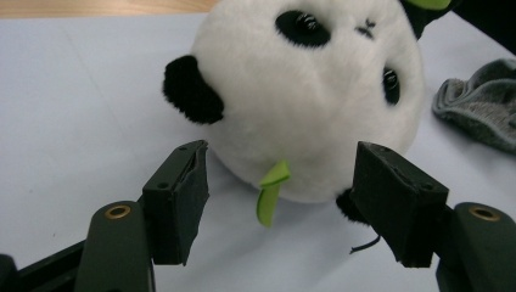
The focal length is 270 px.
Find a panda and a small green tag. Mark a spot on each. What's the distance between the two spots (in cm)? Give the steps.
Panda: pixel (317, 91), depth ≈ 12.5 cm
Small green tag: pixel (271, 187), depth ≈ 13.5 cm
Offset in the image plane ≈ 5.2 cm
Depth offset = 13.5 − 12.5 = 1.0 cm
Distance = √(offset in the image plane² + depth offset²) = √(5.2² + 1.0²) = 5.3 cm
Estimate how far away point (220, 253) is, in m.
0.150
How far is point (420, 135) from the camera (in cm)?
26.7
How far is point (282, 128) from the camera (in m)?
0.132
